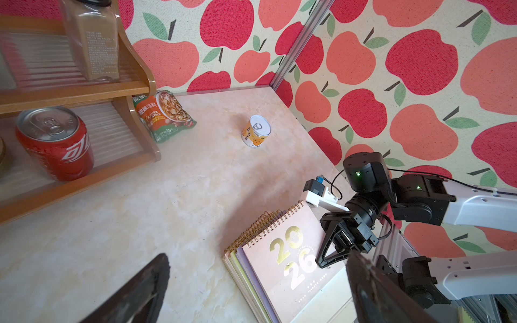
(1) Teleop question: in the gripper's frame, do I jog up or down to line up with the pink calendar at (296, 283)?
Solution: down
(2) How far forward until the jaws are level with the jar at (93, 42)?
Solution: approximately 189 millimetres
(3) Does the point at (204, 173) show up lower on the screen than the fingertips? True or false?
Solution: false
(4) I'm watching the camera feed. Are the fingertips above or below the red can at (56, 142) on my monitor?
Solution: below
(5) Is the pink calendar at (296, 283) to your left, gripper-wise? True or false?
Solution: false
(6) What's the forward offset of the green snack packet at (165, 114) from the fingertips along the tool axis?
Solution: approximately 369 millimetres
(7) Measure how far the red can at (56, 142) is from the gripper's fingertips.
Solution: approximately 290 millimetres
